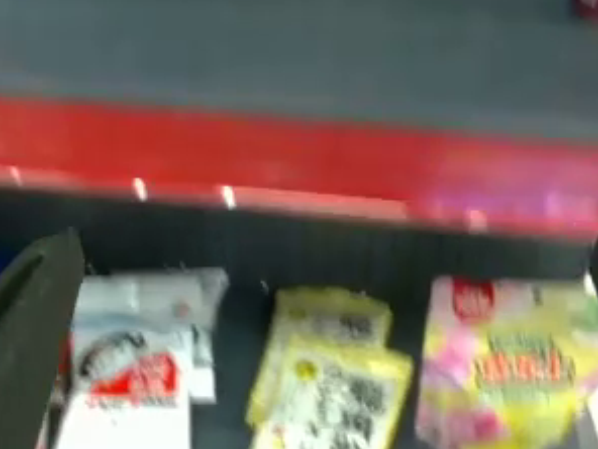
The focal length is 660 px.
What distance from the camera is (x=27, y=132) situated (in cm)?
31.2

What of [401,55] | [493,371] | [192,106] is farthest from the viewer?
[493,371]

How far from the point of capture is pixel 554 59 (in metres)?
0.358

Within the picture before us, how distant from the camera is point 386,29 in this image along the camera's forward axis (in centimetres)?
38.8

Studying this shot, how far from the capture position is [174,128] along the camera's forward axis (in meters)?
0.305

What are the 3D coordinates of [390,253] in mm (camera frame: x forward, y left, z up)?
(749, -104, -35)

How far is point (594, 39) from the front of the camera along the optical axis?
15.05 inches

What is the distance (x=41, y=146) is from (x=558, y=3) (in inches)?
12.62

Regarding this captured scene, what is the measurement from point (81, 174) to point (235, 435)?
1.320 feet

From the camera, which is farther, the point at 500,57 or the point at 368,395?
the point at 368,395

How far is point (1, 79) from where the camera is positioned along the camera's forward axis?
321 mm

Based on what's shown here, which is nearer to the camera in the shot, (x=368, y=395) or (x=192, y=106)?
(x=192, y=106)

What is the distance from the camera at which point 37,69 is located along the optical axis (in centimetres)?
33.1

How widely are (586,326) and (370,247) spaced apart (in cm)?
26.3

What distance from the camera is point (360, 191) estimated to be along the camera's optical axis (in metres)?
0.306

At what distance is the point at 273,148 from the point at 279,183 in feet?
0.053

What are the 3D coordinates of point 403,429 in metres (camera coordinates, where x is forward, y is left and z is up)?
(0.665, -0.107, -0.211)

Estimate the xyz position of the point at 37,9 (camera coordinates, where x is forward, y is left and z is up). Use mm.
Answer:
(404, 157, 128)

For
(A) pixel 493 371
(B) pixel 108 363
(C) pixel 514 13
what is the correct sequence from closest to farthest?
(C) pixel 514 13 < (A) pixel 493 371 < (B) pixel 108 363

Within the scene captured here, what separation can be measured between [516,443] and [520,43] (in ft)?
1.309

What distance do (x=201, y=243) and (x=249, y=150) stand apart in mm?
485

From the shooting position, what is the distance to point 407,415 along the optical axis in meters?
0.677

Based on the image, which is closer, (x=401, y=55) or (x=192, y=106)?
(x=192, y=106)
